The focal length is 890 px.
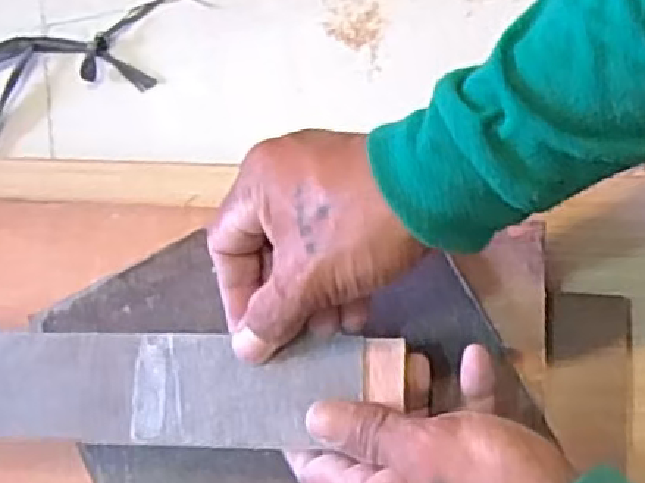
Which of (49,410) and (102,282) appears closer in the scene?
(49,410)

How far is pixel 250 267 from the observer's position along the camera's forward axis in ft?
1.38

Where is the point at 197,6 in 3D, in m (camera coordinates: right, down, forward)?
(-0.091, -0.173, 0.658)

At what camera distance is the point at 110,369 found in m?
0.44

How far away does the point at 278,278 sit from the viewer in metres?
0.38

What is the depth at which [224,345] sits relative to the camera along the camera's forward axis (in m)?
0.43

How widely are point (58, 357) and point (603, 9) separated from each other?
0.30m

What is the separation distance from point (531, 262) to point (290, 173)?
17.4 cm

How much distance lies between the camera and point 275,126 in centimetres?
63.3

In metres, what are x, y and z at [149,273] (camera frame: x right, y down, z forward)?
(-0.097, 0.018, 0.507)

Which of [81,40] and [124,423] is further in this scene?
[81,40]

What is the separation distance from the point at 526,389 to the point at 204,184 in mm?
240

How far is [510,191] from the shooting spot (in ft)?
1.12

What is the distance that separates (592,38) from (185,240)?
270 millimetres

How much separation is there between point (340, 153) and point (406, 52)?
0.931 ft

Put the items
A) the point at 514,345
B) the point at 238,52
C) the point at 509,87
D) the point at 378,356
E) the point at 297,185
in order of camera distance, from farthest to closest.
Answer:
the point at 238,52, the point at 514,345, the point at 378,356, the point at 297,185, the point at 509,87

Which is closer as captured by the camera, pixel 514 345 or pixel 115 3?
pixel 514 345

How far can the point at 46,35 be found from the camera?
65.6 centimetres

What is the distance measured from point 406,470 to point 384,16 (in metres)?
0.38

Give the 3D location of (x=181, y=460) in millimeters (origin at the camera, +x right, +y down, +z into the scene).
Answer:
(-71, 111, 459)

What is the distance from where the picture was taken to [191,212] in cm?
51.7

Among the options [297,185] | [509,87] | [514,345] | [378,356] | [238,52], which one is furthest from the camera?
[238,52]

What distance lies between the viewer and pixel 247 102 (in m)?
0.64
